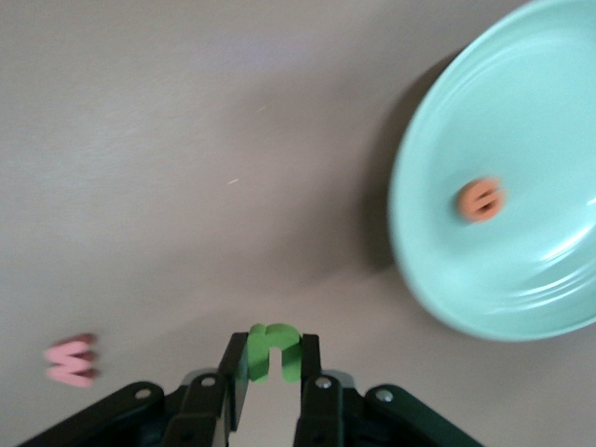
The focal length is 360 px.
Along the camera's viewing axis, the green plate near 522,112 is 8 in out.
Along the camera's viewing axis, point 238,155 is 8 in out.
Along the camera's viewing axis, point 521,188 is 9 in out.
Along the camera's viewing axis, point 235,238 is 9 in out.
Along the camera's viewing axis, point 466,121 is 8 in out.
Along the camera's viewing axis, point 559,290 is 10 in out.
